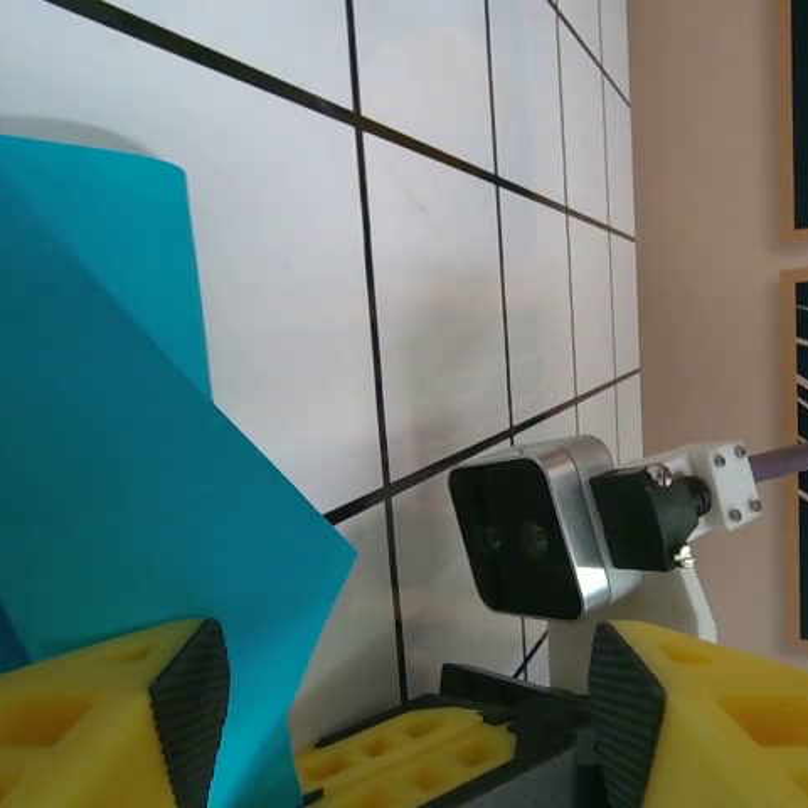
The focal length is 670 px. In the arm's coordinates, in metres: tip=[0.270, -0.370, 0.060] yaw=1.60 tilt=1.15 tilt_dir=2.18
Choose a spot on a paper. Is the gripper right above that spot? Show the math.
Paper: at (116, 509)
Spot straight below the gripper: (271, 628)
Error right in the picture ≈ -0.025 m
Error up in the picture ≈ 0.021 m
Picture right, in the arm's axes = (cos(yaw), sin(yaw)) = (cos(1.60), sin(1.60)) = (-0.029, 1.000)
Picture up, in the arm's axes = (-sin(yaw), cos(yaw)) = (-1.000, -0.029)
Move = error right × picture right + error up × picture up = -0.025 × (-0.029, 1.000) + 0.021 × (-1.000, -0.029) = (-0.020, -0.026) m
Goal = tip + move = (0.270, -0.370) + (-0.020, -0.026) = (0.250, -0.396) m
Length of the move = √((-0.020)² + (-0.026)²) = 0.033 m
Lined up (within 0.02 m)? 0.033 ≥ 0.02, so no
